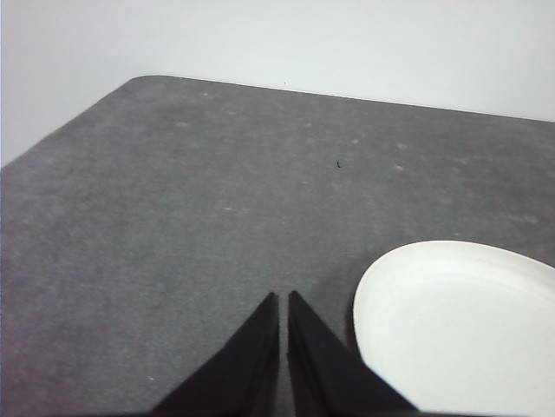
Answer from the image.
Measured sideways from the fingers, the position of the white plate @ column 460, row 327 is 12.6 cm right.
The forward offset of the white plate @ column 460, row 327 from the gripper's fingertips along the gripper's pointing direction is 13.2 cm.
